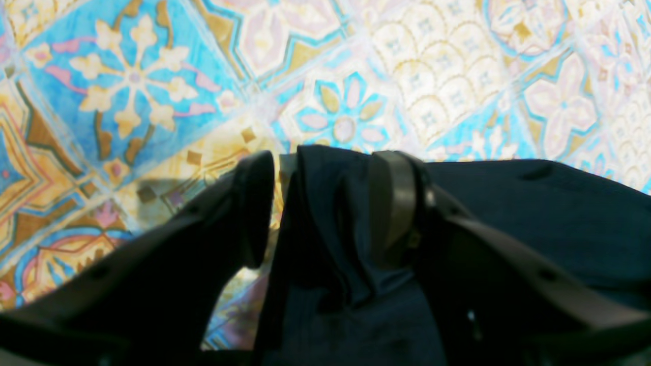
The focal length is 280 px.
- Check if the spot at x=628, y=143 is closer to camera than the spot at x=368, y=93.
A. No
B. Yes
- A.
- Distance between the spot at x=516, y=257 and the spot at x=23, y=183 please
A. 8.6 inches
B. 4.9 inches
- A.
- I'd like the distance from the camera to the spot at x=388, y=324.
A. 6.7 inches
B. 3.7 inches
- A.
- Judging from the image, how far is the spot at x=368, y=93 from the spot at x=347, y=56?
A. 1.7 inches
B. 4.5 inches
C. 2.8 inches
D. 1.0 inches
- D.
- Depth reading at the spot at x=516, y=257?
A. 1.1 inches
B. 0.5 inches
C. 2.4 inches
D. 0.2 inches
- C.
